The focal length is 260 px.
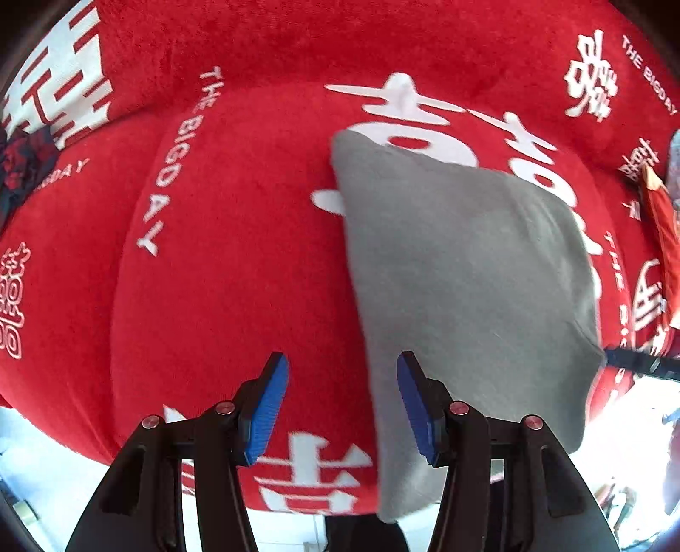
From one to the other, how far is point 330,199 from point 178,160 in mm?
193

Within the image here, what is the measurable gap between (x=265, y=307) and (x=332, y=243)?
0.238 feet

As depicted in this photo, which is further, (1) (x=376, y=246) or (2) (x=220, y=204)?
(2) (x=220, y=204)

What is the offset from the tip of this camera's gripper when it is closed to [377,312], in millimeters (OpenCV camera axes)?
(21, -20, 22)

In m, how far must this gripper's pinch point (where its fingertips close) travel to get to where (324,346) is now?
0.060

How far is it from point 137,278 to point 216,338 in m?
0.111

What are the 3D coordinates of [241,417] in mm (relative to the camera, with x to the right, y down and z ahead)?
(-31, 40, 70)

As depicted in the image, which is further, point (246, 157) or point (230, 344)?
point (246, 157)

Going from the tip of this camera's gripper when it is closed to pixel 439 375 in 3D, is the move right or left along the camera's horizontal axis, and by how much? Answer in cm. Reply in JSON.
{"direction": "right", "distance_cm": 5.5}

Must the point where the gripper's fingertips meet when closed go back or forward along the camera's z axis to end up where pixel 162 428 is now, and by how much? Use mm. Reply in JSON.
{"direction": "back", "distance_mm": 70}

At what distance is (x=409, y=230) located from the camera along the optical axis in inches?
6.32

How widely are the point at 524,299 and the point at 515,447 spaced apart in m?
0.127

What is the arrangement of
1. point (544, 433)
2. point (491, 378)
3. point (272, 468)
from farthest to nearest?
point (272, 468) → point (491, 378) → point (544, 433)

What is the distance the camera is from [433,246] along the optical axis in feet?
0.515

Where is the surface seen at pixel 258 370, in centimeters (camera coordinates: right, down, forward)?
(-6.3, 6.2, 18.3)

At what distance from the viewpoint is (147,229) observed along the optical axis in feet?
0.690

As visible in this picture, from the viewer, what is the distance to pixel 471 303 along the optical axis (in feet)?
0.485

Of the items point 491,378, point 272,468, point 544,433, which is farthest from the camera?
point 272,468

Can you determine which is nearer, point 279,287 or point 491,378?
point 491,378

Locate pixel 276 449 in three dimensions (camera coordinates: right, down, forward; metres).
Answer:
(-0.051, 0.125, 0.172)

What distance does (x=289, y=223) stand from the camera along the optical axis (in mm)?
211

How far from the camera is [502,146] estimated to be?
0.885 ft

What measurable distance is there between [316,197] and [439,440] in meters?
0.204

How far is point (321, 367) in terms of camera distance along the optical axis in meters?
0.186

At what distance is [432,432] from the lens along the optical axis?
6.6cm

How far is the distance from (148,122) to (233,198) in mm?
257

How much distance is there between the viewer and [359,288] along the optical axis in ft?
0.530
